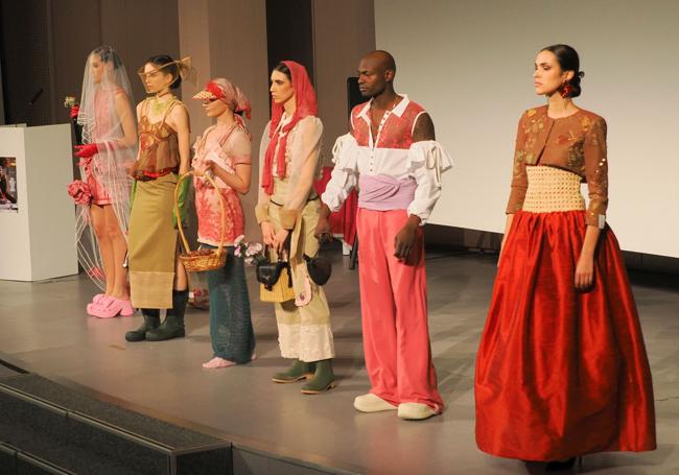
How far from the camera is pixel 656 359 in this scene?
25.3 ft

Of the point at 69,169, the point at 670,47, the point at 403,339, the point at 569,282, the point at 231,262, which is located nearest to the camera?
the point at 569,282

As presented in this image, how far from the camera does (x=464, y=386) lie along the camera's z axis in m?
7.10

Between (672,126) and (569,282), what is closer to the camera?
(569,282)

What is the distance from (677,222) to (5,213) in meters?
4.98

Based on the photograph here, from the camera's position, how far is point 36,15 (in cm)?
1647

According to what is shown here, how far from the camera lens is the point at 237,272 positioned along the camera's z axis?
7819mm

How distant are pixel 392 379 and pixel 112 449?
3.72 ft

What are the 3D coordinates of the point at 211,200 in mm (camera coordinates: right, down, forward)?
(-580, -166, 7728)

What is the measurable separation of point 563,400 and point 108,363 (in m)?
3.42

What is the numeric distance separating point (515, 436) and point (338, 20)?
354 inches

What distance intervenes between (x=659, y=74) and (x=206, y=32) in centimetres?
407

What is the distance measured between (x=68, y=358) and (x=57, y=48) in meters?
8.40

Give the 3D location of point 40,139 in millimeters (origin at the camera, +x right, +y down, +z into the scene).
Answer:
(-2101, -689, 11976)

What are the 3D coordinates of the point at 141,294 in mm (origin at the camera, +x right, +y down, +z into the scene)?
(-1011, 294, 8716)

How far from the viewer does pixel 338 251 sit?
13.1m

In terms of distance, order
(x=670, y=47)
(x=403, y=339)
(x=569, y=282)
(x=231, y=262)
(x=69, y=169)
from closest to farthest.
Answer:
1. (x=569, y=282)
2. (x=403, y=339)
3. (x=231, y=262)
4. (x=670, y=47)
5. (x=69, y=169)

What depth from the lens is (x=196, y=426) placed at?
651cm

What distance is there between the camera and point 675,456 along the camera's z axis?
5.67 meters

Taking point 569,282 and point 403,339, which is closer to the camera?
point 569,282

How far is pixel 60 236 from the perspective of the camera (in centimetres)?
1209

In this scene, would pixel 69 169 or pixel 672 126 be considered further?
pixel 69 169

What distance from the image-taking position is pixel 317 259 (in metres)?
6.86
